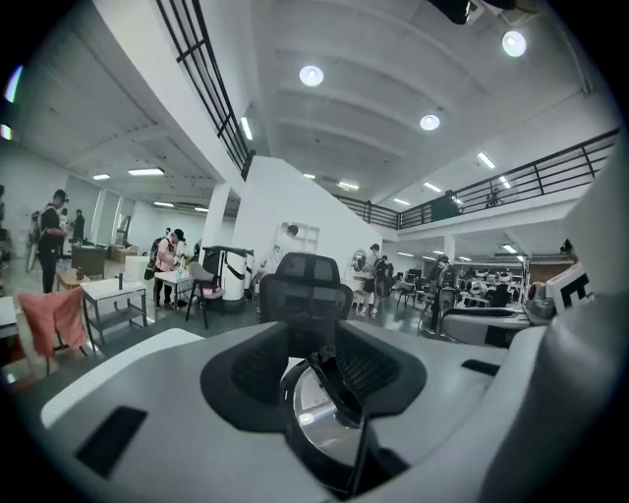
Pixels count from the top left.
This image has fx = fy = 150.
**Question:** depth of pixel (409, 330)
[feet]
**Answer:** 8.4 feet

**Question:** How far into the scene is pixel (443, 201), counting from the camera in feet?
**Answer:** 13.3 feet

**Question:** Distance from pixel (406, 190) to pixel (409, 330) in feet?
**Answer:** 19.0 feet

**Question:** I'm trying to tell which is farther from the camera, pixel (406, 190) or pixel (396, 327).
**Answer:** pixel (406, 190)

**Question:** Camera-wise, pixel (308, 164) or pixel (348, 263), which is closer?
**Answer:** pixel (348, 263)

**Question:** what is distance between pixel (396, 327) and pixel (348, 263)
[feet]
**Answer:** 6.3 feet

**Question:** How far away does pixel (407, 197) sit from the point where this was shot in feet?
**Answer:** 19.4 feet

